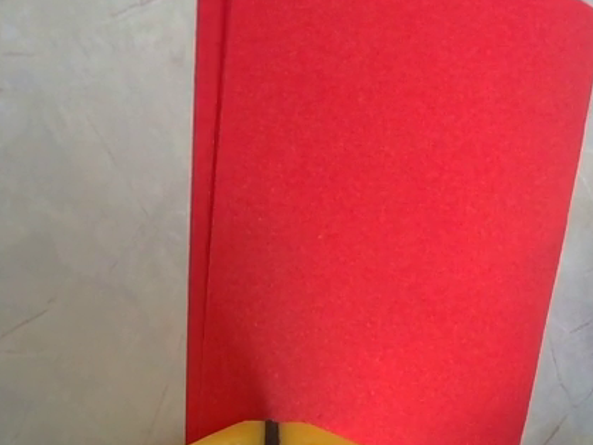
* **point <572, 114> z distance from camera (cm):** 13
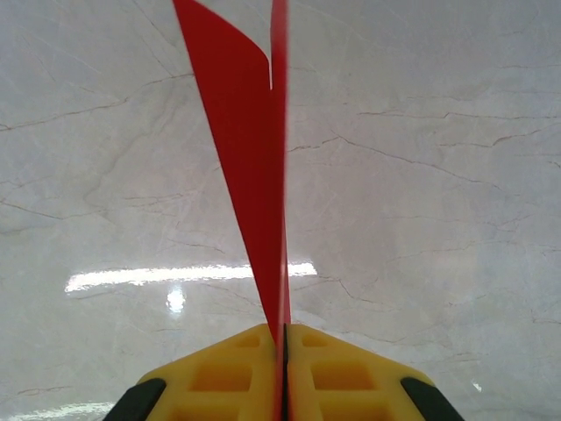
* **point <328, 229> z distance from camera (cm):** 20
